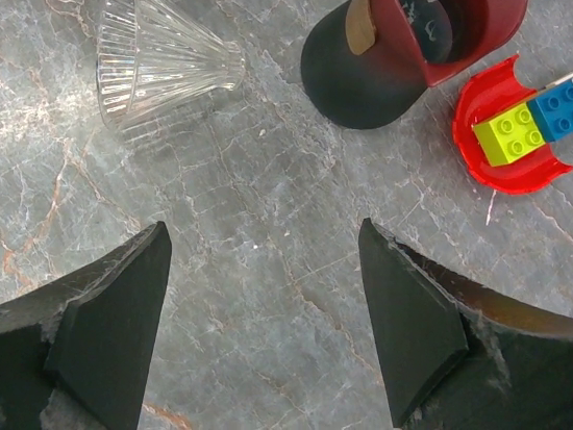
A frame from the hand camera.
(1) Grasp planning: width of the Lego toy at 508,133 (centimetres)? Number only.
Solution: 4
(2) What's the z-distance of the Lego toy at 508,133 from the camera (centimetres)? Number only.
Solution: 30
